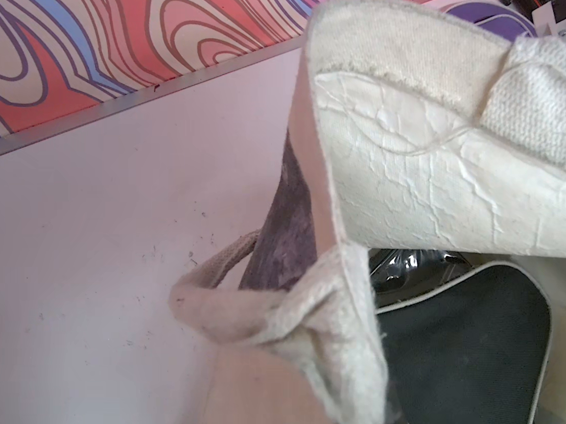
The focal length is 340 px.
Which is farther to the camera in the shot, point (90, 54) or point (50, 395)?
point (90, 54)

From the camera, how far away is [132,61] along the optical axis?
1.557 feet

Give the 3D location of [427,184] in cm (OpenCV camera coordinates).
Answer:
(6.8, -1.2, 15.1)

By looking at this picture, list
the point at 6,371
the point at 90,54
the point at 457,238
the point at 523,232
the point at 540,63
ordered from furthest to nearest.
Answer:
the point at 90,54 → the point at 6,371 → the point at 457,238 → the point at 523,232 → the point at 540,63

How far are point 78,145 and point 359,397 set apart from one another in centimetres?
46.7

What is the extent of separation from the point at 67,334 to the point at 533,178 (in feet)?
1.345

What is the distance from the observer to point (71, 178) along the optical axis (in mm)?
444

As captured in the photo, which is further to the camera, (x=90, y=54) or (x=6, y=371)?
(x=90, y=54)

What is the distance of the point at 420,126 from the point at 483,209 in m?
0.052

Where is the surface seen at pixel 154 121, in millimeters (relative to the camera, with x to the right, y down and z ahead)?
(-149, -103, 467)

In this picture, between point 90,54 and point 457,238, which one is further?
point 90,54

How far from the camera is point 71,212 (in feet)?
1.403

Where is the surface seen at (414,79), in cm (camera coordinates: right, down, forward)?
(5.2, -5.0, 12.8)

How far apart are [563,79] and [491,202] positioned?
5.7 centimetres

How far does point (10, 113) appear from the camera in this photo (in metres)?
0.470

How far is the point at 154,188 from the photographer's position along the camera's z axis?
0.432m

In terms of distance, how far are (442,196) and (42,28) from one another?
437mm

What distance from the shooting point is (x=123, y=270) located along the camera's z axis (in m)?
0.398

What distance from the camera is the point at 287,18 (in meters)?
0.506

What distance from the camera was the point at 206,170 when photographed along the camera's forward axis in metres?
0.436

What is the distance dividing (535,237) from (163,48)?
469mm

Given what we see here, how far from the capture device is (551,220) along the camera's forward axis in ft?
0.450

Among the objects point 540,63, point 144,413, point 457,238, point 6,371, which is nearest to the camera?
point 540,63
